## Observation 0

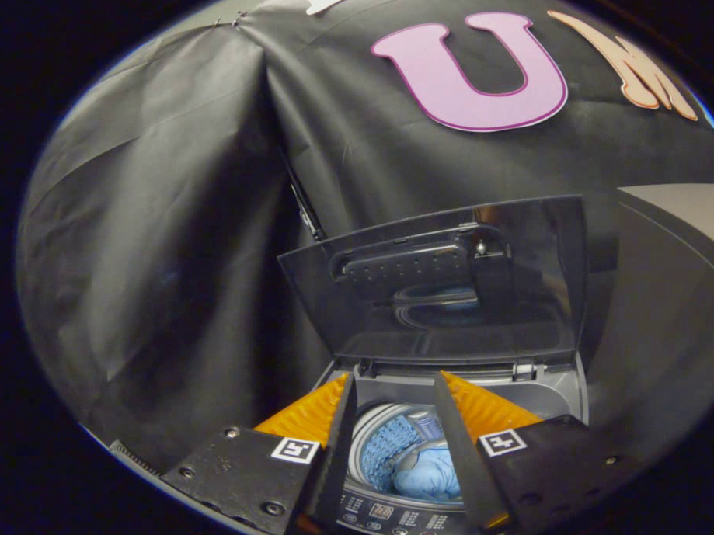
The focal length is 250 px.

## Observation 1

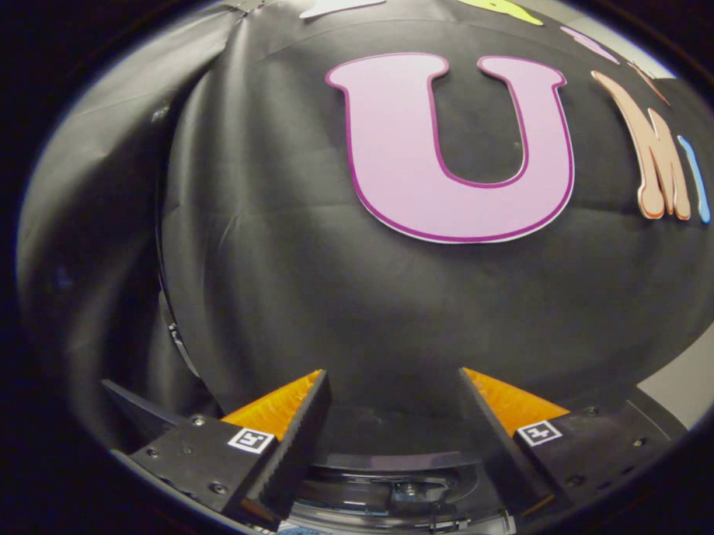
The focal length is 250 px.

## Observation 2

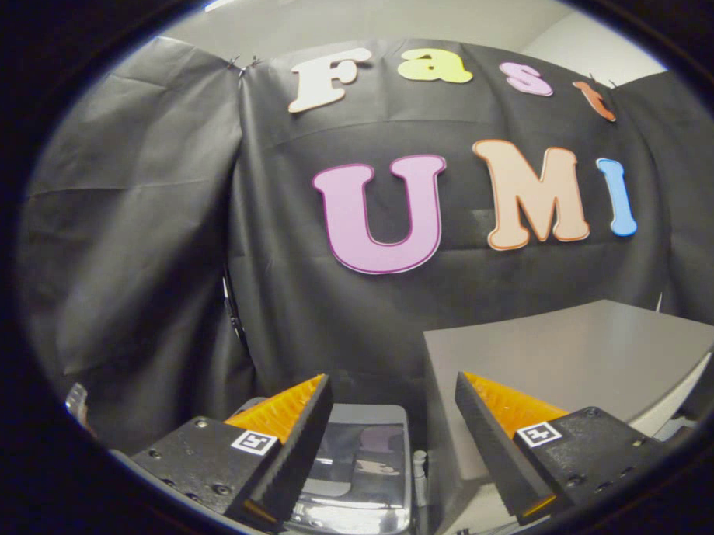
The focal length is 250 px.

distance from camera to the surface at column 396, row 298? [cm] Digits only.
33.1

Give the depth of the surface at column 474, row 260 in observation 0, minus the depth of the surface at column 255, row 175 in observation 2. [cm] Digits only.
-15.7

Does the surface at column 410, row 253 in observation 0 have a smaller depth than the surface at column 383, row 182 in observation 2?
yep

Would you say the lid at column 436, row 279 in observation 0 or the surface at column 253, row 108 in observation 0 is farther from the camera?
surface at column 253, row 108 in observation 0

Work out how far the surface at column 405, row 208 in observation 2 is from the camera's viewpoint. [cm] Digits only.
32.9

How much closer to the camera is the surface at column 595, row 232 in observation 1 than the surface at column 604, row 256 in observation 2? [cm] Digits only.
6.0

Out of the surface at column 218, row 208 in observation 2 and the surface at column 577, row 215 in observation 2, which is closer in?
surface at column 577, row 215 in observation 2

